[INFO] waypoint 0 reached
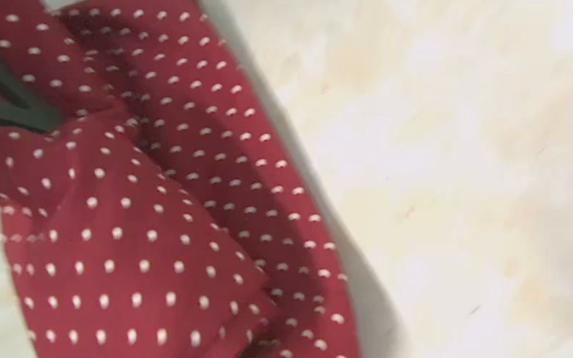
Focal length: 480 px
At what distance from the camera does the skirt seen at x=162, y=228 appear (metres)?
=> Maybe 0.228m.
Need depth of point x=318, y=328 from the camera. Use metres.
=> It's 0.234m away.
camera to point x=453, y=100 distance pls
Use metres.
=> Roughly 0.236m.
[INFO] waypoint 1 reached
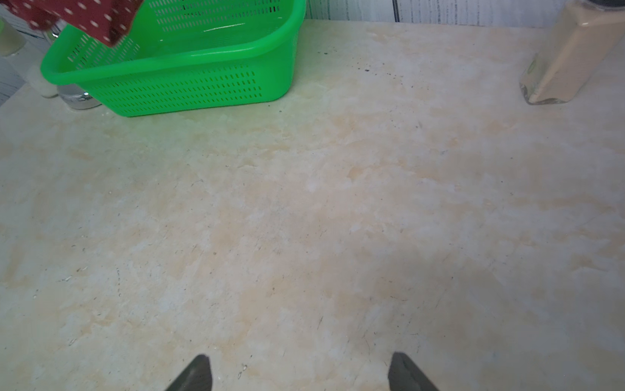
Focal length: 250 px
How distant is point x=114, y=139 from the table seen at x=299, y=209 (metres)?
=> Roughly 0.324m.
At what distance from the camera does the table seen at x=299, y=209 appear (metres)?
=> I'd estimate 0.276m.
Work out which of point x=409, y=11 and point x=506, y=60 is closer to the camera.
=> The closer one is point x=506, y=60.
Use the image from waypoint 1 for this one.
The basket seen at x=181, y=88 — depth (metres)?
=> I'd estimate 0.334m.
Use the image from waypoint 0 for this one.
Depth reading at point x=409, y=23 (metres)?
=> 0.253m, roughly.
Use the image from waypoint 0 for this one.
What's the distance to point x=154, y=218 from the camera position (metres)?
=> Roughly 0.230m.
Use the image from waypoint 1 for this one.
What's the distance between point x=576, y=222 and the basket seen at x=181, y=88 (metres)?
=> Close to 0.440m.
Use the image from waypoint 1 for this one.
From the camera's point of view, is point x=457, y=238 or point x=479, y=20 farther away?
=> Point x=479, y=20 lies farther out.
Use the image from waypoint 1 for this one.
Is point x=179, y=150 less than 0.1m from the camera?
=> no
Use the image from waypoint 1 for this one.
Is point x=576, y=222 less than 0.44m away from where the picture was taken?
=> yes
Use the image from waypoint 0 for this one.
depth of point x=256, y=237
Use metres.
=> I'd say 0.255m.
